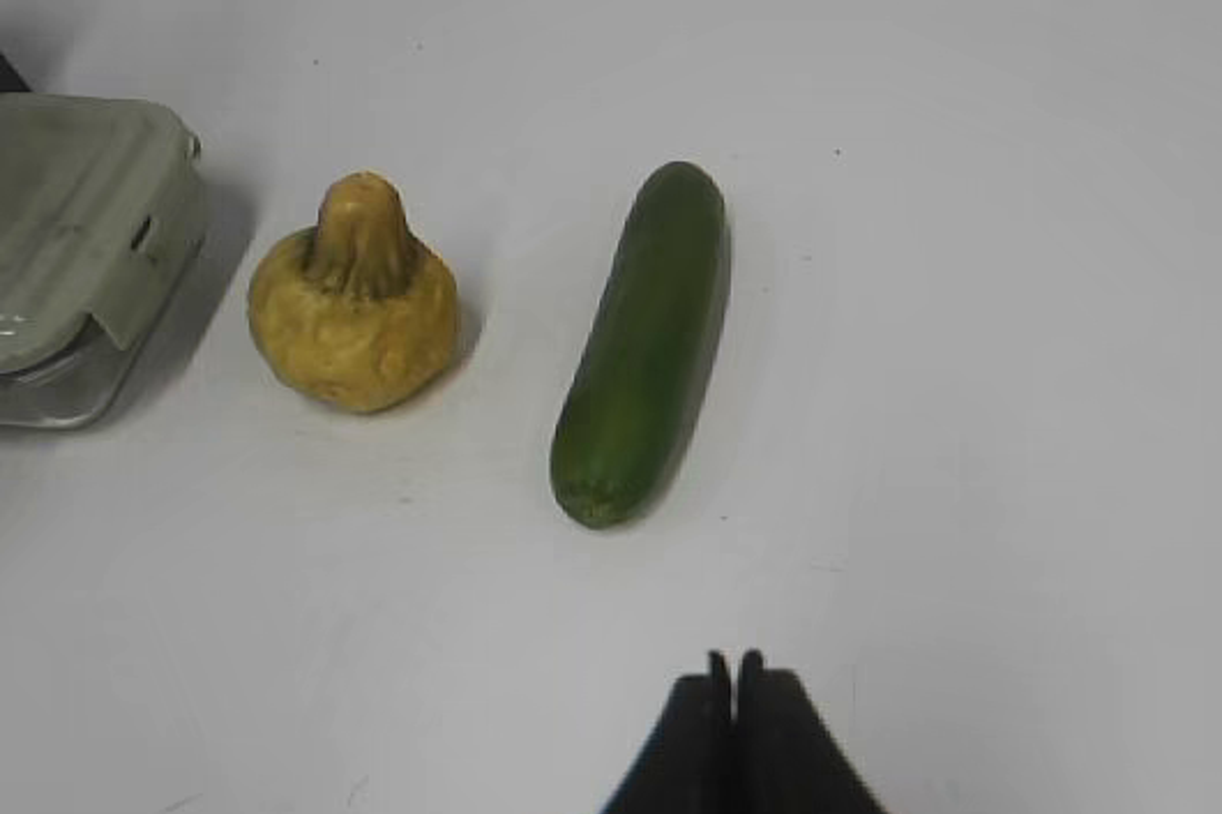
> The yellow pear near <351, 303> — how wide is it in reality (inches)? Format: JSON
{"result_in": 3}
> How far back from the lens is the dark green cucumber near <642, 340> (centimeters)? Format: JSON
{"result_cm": 40}
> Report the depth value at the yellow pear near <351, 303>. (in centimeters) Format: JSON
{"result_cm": 39}
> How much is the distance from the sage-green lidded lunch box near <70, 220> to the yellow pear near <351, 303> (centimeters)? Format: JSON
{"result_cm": 11}
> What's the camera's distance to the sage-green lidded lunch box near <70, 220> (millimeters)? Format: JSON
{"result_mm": 402}
